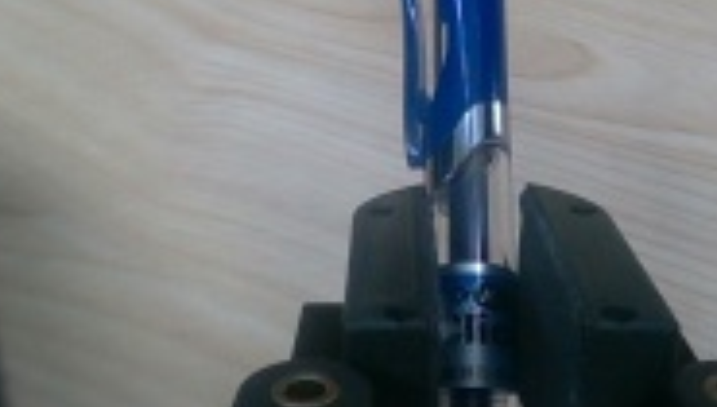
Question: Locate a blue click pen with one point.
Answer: (459, 52)

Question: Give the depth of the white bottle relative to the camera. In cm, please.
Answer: I can't find the white bottle in this picture.

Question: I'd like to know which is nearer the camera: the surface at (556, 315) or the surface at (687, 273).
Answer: The surface at (556, 315), by the look of it.

